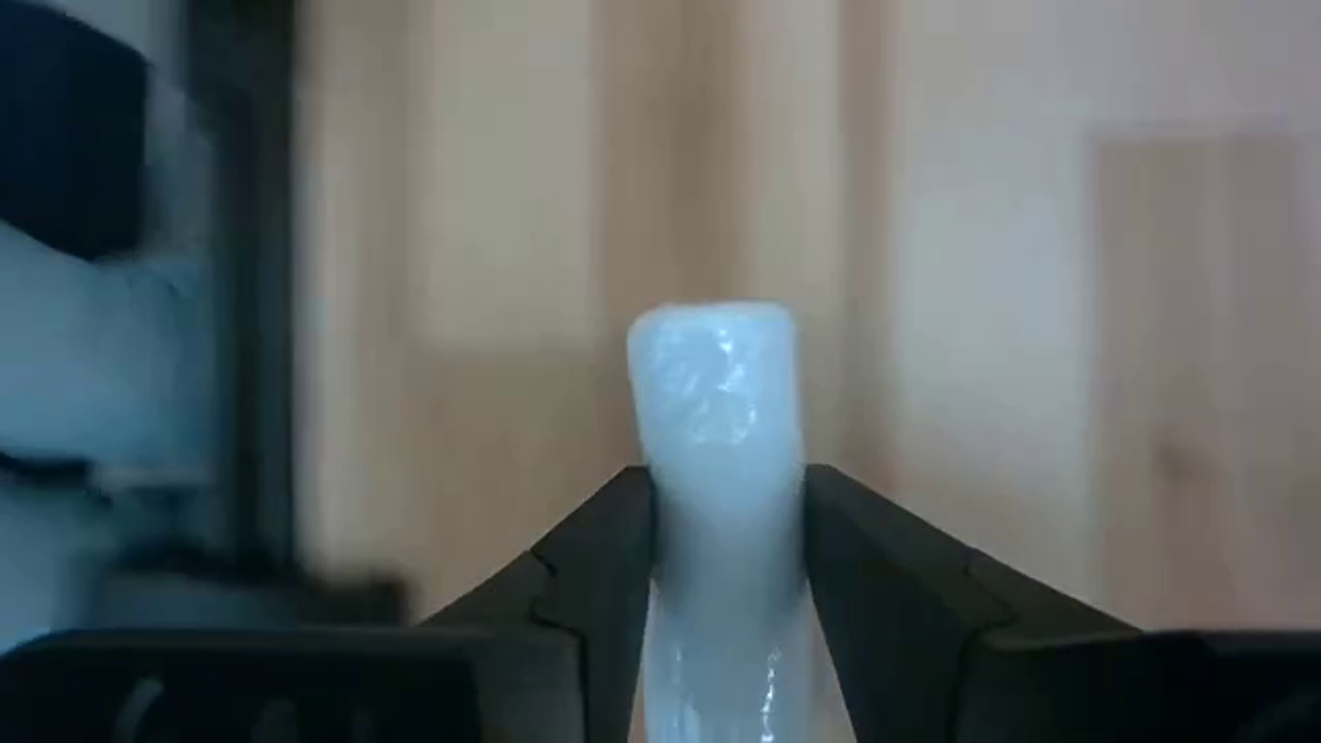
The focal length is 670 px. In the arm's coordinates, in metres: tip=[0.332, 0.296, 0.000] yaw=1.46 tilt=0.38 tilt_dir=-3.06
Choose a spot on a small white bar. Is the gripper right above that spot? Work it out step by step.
Small white bar: at (715, 465)
Where the gripper would land: (727, 491)
Error right in the image ≈ -0.002 m
Error up in the image ≈ 0.006 m
Image right, in the arm's axes = (cos(yaw), sin(yaw)) = (cos(1.46), sin(1.46)) = (0.111, 0.994)
Image up, in the arm's axes = (-sin(yaw), cos(yaw)) = (-0.994, 0.111)
Move = error right × image right + error up × image up = -0.002 × (0.111, 0.994) + 0.006 × (-0.994, 0.111) = (-0.006, -0.001) m
Goal = tip + move = (0.332, 0.296) + (-0.006, -0.001) = (0.326, 0.295) m
Length of the move = √((-0.006)² + (-0.001)²) = 0.006 m
Lined up (within 0.02 m)? 0.006 < 0.02, so yes
